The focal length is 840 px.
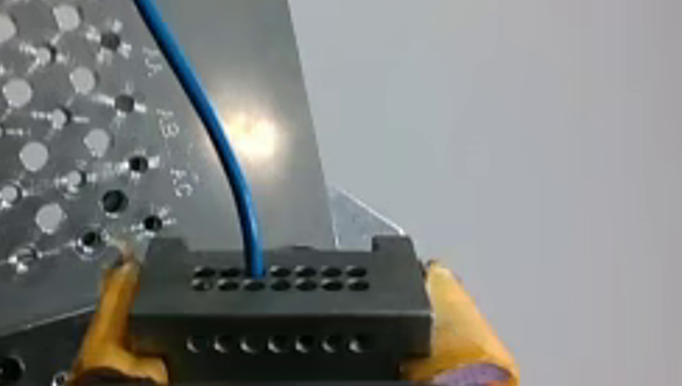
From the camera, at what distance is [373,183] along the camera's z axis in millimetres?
317

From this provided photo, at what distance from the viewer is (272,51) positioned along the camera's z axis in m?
0.279

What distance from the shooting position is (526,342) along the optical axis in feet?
1.180

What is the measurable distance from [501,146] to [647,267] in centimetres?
9.4

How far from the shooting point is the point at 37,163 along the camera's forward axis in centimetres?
25.0

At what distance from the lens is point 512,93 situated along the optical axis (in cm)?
33.9

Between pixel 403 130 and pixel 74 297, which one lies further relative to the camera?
pixel 403 130

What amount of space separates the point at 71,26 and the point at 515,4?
17.3 centimetres

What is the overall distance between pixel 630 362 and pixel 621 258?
0.048 m

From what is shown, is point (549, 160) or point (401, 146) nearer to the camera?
point (401, 146)

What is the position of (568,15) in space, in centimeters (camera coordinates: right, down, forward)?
(9.0, -7.1, 34.5)

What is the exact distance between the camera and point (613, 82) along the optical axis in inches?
14.13

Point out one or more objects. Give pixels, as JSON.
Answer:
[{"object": "blue cable", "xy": [160, 32]}, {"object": "black connector", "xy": [278, 295]}]

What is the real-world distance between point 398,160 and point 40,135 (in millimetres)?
133

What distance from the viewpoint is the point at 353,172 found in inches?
12.32

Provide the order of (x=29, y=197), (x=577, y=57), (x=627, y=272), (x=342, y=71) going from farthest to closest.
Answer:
(x=627, y=272), (x=577, y=57), (x=342, y=71), (x=29, y=197)

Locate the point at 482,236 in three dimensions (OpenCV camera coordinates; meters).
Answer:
(0.056, 0.017, 0.343)

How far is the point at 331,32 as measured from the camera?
0.303 m
